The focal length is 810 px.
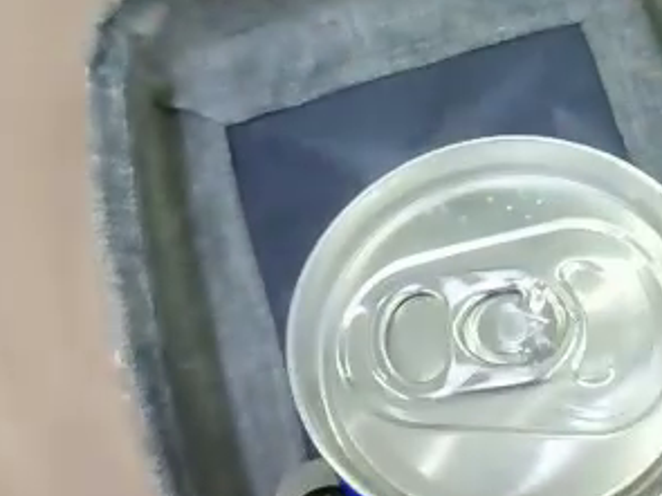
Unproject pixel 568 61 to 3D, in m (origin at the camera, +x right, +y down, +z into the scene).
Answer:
(0.097, -0.077, 0.320)

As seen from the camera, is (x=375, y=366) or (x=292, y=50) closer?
(x=375, y=366)

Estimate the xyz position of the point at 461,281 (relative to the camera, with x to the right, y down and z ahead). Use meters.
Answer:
(0.017, 0.004, 0.104)

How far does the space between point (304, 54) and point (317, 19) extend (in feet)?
0.058

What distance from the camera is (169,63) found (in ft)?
1.071

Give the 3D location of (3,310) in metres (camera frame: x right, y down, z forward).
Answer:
(-0.161, 0.032, 0.377)

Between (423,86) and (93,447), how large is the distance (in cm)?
21.8

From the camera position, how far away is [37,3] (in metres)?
0.401

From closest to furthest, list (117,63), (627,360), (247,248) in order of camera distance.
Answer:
(627,360) → (117,63) → (247,248)

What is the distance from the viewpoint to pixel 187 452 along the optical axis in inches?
10.87

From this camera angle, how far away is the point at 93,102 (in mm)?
288

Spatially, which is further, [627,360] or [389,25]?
[389,25]

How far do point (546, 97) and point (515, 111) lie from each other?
1.4cm

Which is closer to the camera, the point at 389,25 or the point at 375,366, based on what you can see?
the point at 375,366

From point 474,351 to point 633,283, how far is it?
2.3 centimetres

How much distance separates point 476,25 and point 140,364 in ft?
0.624

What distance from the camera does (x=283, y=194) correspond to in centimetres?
33.9

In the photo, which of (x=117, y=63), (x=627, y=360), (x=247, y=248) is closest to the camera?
(x=627, y=360)

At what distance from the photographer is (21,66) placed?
0.396 m

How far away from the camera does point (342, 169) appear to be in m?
0.336

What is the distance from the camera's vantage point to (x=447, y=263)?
0.346 ft

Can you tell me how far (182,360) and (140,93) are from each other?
10.5cm

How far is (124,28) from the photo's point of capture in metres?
0.300
